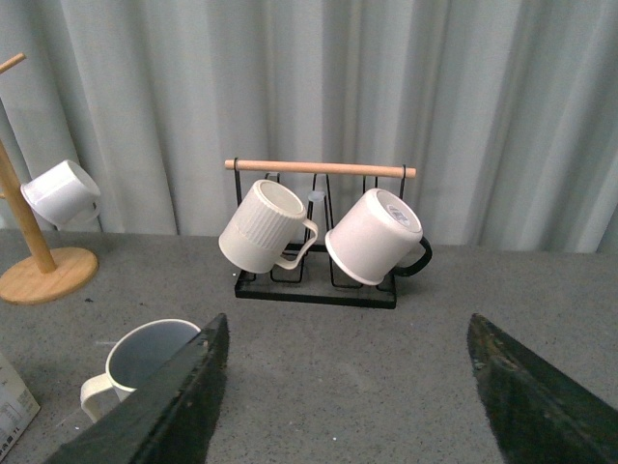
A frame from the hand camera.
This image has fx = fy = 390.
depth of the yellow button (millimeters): not visible
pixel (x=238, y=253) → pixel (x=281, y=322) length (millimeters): 107
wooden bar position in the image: (x=319, y=167)
